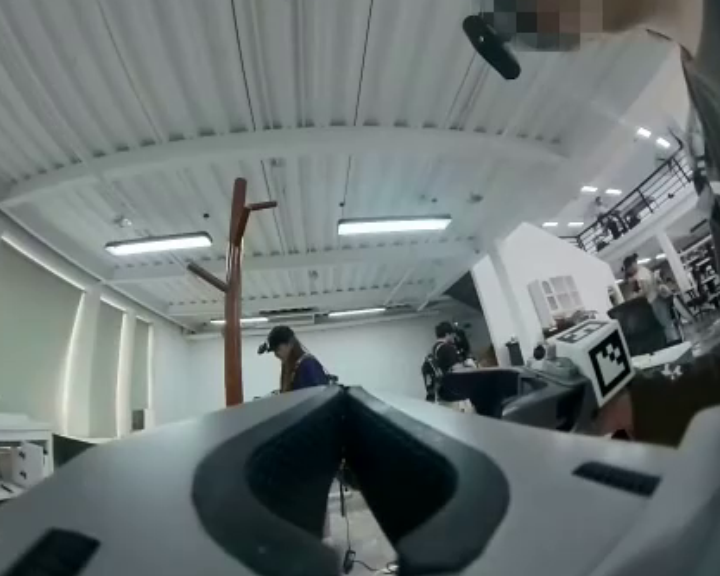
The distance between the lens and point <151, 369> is 403.8 cm.
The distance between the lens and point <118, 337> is 332.4 cm.
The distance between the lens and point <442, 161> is 227.3 cm.
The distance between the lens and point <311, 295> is 470.7 cm.
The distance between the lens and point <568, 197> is 287.8 cm.
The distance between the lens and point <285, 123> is 161.3 cm.
